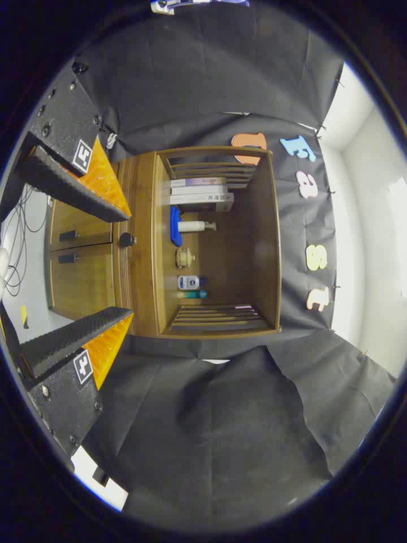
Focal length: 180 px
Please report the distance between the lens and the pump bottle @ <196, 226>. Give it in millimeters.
~758 millimetres
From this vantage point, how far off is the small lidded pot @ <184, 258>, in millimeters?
~736 millimetres
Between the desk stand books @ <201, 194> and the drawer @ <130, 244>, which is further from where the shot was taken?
The desk stand books
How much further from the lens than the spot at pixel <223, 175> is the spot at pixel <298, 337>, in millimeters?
~491 millimetres
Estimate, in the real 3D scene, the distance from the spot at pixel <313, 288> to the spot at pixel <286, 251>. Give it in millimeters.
~439 millimetres
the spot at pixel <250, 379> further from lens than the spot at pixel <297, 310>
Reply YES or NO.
NO
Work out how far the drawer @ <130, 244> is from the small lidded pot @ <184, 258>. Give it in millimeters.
~331 millimetres
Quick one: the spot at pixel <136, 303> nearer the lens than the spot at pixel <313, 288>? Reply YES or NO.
YES
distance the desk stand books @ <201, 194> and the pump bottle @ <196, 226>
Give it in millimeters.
~157 millimetres
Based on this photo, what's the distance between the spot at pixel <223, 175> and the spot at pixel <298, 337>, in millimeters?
~1233 millimetres
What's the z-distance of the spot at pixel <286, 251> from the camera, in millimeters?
~1134 millimetres
